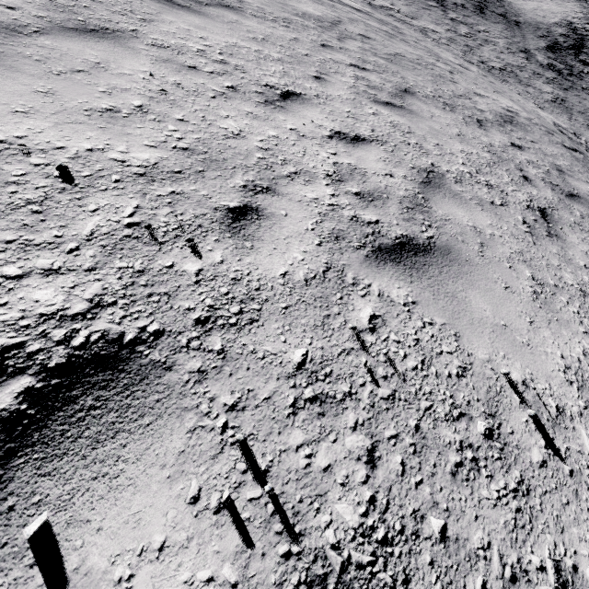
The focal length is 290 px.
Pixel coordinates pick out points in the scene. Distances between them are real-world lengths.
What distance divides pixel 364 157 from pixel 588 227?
4.41m

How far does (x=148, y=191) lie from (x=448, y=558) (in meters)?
2.37

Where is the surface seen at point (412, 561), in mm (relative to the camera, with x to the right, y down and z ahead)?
(443, 1001, 1103)

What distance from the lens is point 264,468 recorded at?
112 cm

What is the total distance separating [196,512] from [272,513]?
262 millimetres

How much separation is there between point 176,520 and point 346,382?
0.88 meters

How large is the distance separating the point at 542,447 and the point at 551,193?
5569 mm

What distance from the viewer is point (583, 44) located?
4412 centimetres

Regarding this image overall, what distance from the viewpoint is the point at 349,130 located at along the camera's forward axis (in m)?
3.81

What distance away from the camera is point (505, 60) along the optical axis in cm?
2872

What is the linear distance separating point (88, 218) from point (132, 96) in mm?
1729

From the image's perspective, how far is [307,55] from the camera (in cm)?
557

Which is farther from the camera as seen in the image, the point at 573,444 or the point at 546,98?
the point at 546,98

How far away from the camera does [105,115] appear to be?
89.0 inches

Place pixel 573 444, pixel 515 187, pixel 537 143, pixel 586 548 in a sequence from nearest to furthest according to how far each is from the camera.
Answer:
1. pixel 586 548
2. pixel 573 444
3. pixel 515 187
4. pixel 537 143

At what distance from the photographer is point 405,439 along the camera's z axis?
1.40m

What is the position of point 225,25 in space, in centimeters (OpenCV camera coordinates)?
(-119, -461, 505)

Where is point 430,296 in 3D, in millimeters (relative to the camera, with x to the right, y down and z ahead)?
(1004, 17, 2178)

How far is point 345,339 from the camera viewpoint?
1.64 metres

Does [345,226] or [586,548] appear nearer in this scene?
[586,548]

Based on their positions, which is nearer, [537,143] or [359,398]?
[359,398]

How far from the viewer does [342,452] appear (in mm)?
1258

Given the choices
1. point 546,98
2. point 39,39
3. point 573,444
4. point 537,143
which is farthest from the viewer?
point 546,98
